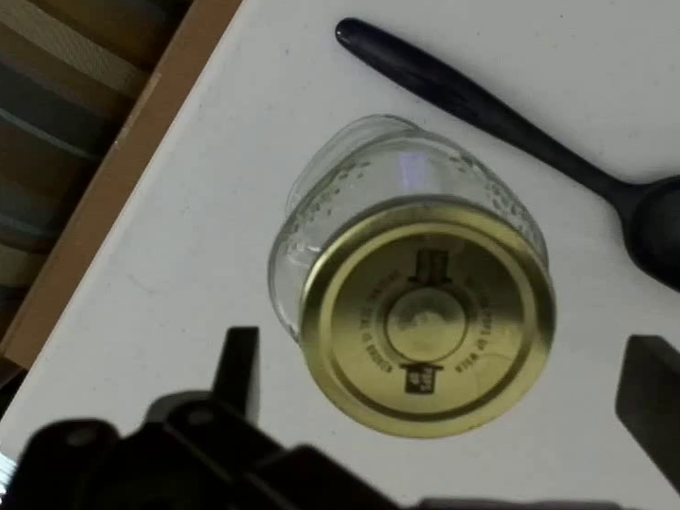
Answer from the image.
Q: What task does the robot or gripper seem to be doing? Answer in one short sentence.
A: It seems to be reaching for a glass jar, perhaps to grasp it or open it.
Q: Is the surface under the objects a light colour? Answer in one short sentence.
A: Yes, the surface is white.
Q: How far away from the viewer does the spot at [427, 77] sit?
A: 12 inches
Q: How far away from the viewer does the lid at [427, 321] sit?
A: 6 inches
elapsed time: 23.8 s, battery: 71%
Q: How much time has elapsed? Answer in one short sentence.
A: The elapsed time is 23.8 s.
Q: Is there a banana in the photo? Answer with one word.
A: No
